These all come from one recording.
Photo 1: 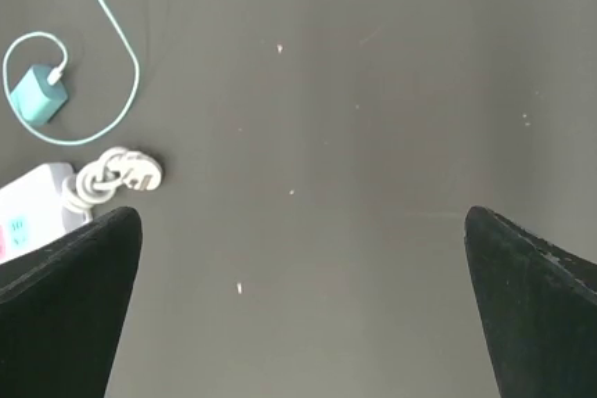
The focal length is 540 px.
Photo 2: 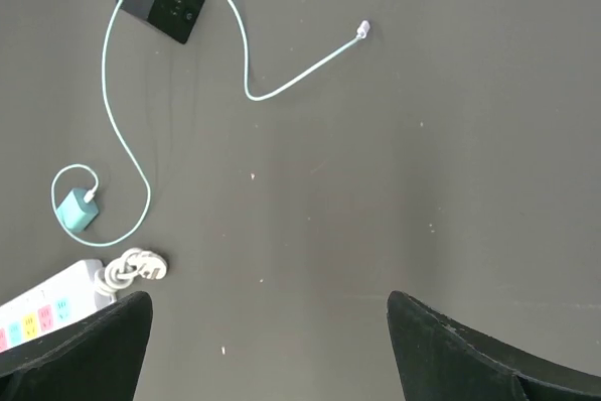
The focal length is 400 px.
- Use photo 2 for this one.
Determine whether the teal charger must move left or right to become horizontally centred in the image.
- right
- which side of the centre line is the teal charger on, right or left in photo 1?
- left
